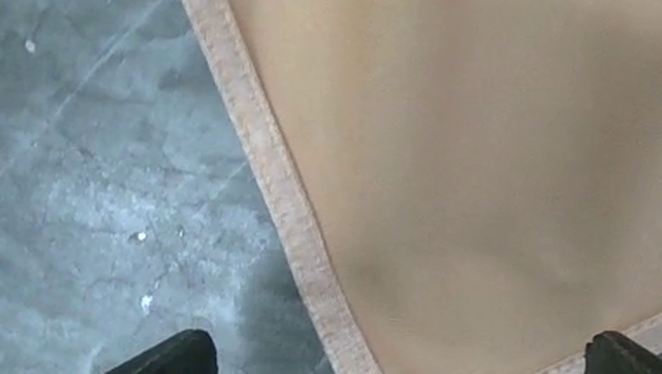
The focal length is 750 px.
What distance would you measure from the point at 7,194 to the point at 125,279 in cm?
3.1

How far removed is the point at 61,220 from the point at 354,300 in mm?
66

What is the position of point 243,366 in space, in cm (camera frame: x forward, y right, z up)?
(16.7, -1.9, -4.0)

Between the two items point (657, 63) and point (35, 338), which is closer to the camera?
point (657, 63)

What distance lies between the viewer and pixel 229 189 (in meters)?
0.162

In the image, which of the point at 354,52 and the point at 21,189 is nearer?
the point at 354,52

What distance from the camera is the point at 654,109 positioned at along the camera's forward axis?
13.9 centimetres

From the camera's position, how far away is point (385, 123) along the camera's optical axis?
151 millimetres

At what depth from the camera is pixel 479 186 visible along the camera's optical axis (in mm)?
149

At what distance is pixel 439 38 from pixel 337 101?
2.4 centimetres

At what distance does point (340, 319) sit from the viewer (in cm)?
16.0

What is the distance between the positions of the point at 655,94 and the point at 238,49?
0.082m

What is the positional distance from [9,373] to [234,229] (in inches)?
2.63

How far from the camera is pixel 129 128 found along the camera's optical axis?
0.540ft

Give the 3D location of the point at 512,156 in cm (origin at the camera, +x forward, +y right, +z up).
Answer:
(14.7, 3.6, 0.6)

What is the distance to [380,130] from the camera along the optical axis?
5.98 inches

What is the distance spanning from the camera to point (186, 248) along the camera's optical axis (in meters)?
0.166

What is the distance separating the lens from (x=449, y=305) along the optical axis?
0.507ft

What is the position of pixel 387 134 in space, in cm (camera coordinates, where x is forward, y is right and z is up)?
(15.2, 1.2, 1.0)
